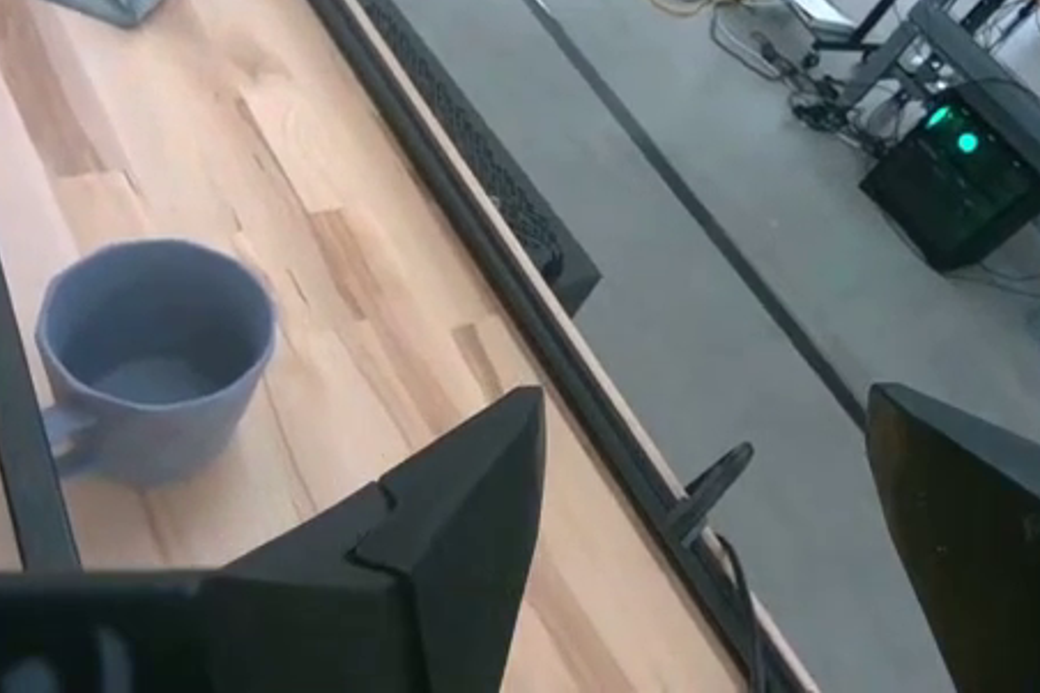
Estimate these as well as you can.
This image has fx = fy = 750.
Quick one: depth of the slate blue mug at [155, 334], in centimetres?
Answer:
The depth is 36.6 centimetres.
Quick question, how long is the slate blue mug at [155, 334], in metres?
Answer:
I make the slate blue mug at [155, 334] about 0.117 metres.
